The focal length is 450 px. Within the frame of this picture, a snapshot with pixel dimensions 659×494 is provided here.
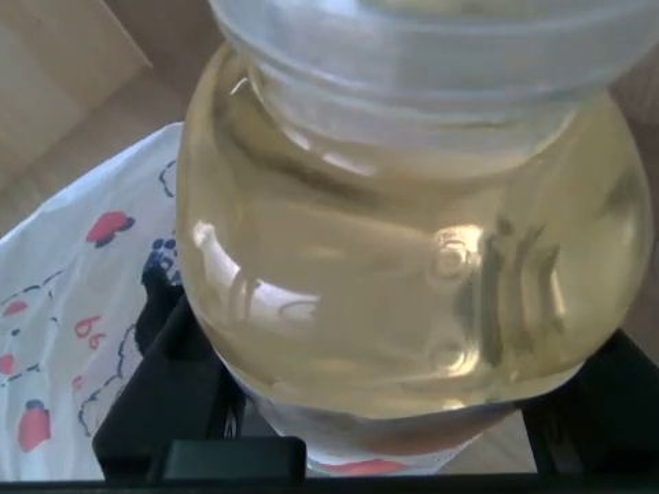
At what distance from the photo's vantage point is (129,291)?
0.296 m

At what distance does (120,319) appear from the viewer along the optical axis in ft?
0.956

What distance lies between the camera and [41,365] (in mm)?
264

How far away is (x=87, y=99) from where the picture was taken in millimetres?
529

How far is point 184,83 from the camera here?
54.1cm

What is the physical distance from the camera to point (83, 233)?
0.794ft

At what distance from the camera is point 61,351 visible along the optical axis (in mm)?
272

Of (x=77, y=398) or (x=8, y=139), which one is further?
(x=8, y=139)

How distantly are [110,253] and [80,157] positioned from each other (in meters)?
0.299

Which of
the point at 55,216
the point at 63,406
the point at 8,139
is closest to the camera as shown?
the point at 55,216

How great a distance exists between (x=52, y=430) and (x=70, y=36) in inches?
16.80

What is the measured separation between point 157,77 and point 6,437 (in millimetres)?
457

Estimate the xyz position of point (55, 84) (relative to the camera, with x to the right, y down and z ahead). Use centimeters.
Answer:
(-30.9, -18.4, 50.0)

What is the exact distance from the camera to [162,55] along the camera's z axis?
0.543 m

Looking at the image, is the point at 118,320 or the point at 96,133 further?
the point at 96,133

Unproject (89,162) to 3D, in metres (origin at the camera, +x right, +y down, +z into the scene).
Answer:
(-0.270, -0.095, 0.501)

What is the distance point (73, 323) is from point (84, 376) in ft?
0.114

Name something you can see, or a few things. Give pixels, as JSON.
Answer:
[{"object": "bottle", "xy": [427, 261]}]
